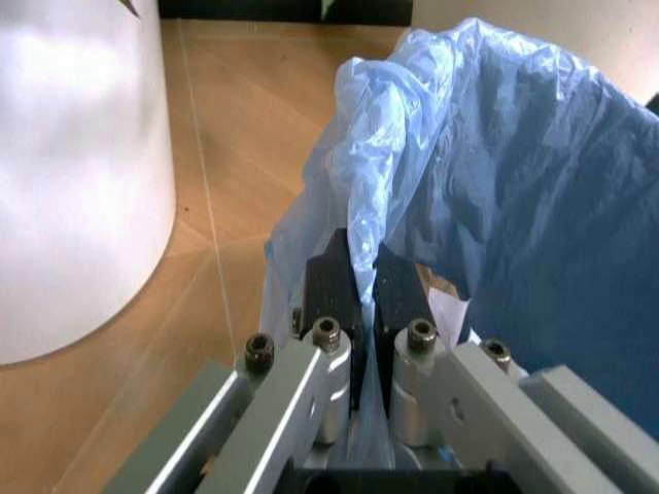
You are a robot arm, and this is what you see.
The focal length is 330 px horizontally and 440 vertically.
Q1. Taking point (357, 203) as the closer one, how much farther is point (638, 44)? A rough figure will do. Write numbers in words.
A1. two hundred eighty-six millimetres

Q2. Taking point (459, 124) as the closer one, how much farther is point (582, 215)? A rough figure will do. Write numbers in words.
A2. twenty-nine millimetres

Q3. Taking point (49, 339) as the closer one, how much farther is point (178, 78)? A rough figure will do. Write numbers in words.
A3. two hundred sixty-two millimetres

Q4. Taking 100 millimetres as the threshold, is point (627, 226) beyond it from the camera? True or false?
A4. true

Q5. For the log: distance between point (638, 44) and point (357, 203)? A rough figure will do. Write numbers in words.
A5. four hundred ninety-one millimetres

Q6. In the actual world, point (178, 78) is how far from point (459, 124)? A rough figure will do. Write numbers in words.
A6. six hundred nine millimetres

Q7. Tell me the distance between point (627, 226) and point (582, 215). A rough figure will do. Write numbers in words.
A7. twenty-two millimetres

